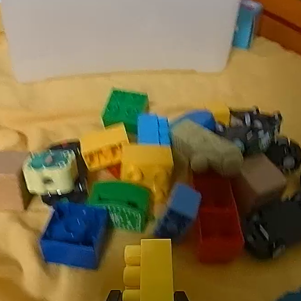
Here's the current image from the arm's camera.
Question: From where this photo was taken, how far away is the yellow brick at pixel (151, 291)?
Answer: 131 mm.

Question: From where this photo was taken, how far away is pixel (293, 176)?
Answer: 243 mm.

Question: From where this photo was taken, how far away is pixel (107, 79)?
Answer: 348 mm.

